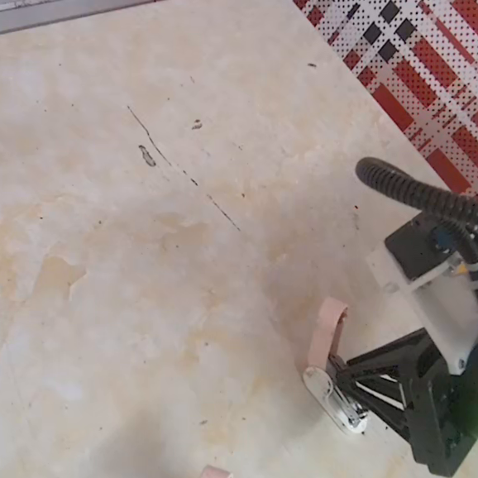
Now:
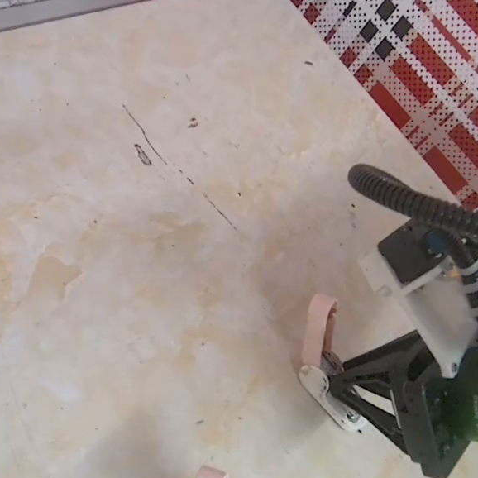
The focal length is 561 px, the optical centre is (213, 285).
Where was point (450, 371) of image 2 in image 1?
[457, 368]
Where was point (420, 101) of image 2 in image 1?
[423, 103]
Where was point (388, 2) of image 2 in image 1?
[391, 4]
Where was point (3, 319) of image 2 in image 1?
[8, 319]
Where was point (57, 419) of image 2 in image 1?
[62, 419]
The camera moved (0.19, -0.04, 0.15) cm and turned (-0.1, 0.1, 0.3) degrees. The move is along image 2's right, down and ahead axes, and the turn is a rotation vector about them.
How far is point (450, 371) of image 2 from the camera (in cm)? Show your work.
In image 1: (457, 368)
Lens distortion: small, but non-square pixels can throw off triangulation
Estimated depth ≈ 34.7 cm
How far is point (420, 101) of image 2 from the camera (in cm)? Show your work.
In image 1: (423, 103)
Lens distortion: small, but non-square pixels can throw off triangulation
Estimated depth ≈ 75.8 cm
